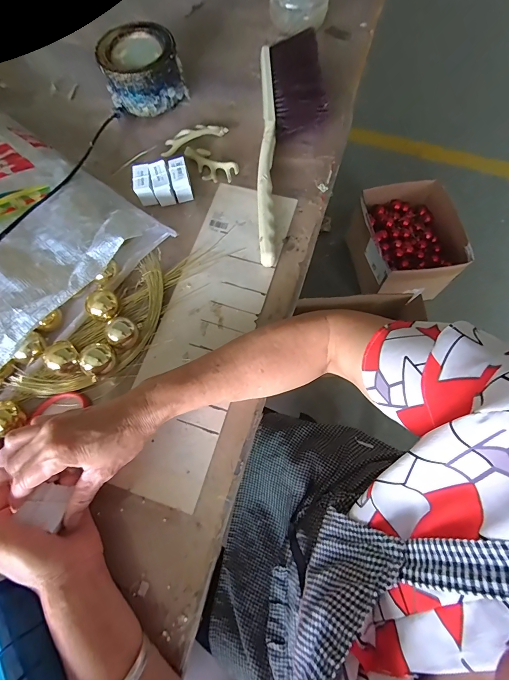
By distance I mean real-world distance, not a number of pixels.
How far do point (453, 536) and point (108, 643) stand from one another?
269 millimetres

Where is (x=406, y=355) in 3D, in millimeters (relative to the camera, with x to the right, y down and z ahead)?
(116, 11, 245)

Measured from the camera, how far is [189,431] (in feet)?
1.157

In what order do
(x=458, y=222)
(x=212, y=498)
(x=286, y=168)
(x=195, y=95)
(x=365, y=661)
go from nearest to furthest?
(x=365, y=661), (x=212, y=498), (x=286, y=168), (x=195, y=95), (x=458, y=222)

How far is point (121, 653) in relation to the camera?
254 mm

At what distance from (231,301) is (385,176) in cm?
147.0

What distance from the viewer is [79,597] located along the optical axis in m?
0.259

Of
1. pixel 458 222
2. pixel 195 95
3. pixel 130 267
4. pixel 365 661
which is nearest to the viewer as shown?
pixel 365 661

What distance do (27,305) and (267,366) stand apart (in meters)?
0.245

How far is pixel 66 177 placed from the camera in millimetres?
416

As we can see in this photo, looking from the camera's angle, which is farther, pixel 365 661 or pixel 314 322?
pixel 314 322

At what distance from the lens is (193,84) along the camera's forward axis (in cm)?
55.0

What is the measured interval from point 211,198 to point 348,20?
45.5cm

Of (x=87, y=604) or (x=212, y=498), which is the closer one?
(x=87, y=604)

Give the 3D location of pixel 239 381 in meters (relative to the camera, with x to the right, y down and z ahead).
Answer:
(-0.014, 0.041, 0.317)

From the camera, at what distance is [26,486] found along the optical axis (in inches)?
10.21

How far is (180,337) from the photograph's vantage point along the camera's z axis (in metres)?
0.387

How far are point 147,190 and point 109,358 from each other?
0.229 m

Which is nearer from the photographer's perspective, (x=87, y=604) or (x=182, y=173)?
(x=87, y=604)

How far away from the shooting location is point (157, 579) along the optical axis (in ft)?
1.013

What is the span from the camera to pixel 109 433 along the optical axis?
10.81 inches

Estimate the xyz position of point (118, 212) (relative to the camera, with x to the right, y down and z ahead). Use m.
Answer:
(-0.169, -0.159, 0.400)

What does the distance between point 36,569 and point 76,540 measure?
36 millimetres
